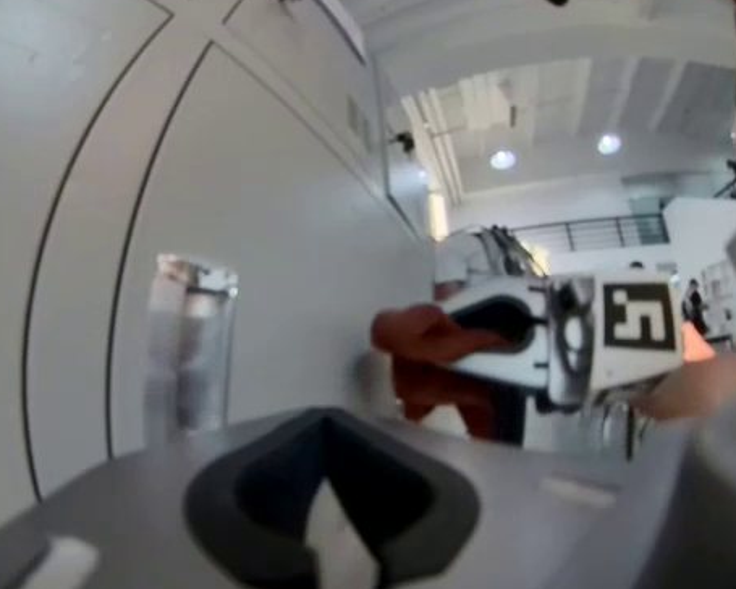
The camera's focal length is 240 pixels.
Query: Which is closer to the camera if you compare the spot at x=204, y=128 and the cloth at x=437, y=347? Answer in a sentence.
Result: The spot at x=204, y=128 is nearer the lens.
Query: Give me the range from the camera to the handle at x=190, y=343. Round it. Tell me briefly.
Result: Somewhere near 9 centimetres.
Query: Along the viewing direction, how far away is the spot at x=460, y=143? Round it. Tell me briefly.
Result: About 489 centimetres.
Query: Find the depth of the spot at x=492, y=190. Round it. Answer in a sentence.
Result: It's 612 centimetres away.
